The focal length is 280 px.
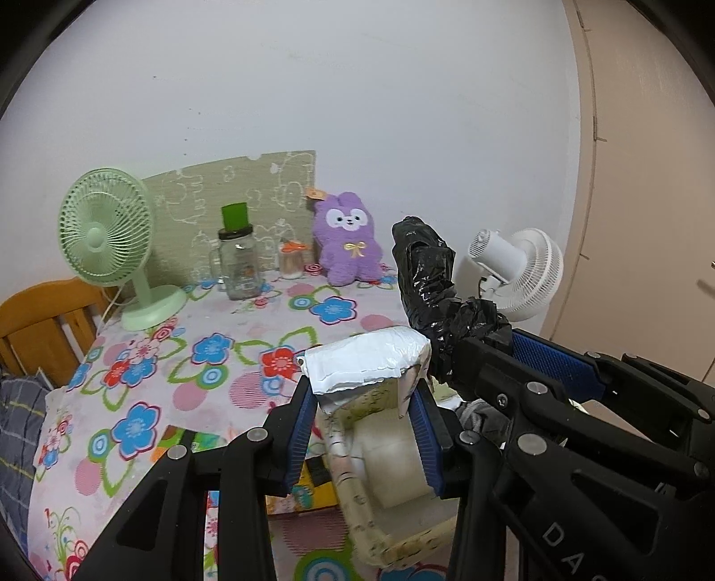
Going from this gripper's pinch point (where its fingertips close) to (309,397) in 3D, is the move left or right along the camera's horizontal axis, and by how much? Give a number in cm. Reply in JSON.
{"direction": "left", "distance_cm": 1.9}

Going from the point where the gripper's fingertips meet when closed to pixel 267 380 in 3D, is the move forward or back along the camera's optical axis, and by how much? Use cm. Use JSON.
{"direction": "forward", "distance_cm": 20.5}

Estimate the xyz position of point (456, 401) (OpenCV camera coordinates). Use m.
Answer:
(0.107, 0.099, 0.285)

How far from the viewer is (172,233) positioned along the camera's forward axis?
52.2 cm

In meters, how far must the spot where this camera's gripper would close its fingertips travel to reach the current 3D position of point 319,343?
0.28

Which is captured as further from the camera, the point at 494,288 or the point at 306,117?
the point at 494,288

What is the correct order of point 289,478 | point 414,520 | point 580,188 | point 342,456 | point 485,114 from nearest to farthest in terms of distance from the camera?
point 289,478
point 342,456
point 414,520
point 485,114
point 580,188

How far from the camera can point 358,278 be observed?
1.891ft

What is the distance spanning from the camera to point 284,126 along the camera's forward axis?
0.49m

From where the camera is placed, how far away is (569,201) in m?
0.83

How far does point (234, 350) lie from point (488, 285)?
2.135ft

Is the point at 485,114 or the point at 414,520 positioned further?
the point at 485,114

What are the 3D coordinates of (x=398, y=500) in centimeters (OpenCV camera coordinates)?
(3.1, 15.1, 18.2)

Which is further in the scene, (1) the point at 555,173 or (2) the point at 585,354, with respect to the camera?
(1) the point at 555,173

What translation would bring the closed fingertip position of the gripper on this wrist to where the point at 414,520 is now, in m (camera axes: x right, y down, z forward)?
(0.046, 0.142, 0.052)

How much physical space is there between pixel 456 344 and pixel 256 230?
1.972ft

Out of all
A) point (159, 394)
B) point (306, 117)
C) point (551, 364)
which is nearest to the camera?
point (551, 364)

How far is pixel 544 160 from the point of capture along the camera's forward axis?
0.73 meters

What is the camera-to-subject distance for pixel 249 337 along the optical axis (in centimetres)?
41.3

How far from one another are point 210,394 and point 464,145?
0.83 meters

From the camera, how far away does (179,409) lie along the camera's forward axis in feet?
0.91

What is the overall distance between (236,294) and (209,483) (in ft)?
1.63

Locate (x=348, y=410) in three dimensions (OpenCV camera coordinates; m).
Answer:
(-0.011, 0.090, 0.244)

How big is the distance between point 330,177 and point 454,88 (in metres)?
0.45

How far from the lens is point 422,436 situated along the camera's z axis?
89 mm

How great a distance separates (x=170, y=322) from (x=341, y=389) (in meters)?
0.50

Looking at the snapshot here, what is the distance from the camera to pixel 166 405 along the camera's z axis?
0.919 feet
